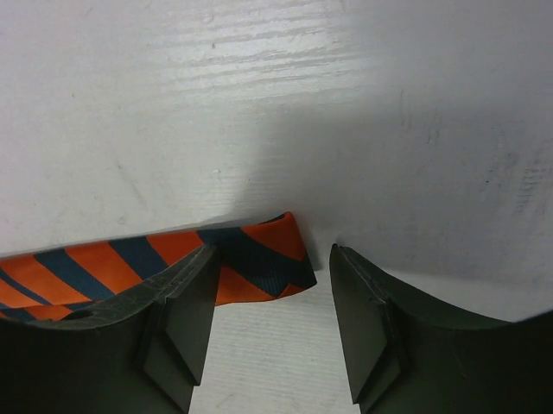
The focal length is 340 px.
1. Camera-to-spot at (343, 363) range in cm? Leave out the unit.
18
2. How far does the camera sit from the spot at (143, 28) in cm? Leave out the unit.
13
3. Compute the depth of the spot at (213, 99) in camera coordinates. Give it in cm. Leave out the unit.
13
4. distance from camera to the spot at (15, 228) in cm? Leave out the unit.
20
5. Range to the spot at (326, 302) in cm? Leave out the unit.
16
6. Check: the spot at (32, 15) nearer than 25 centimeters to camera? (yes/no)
Yes.
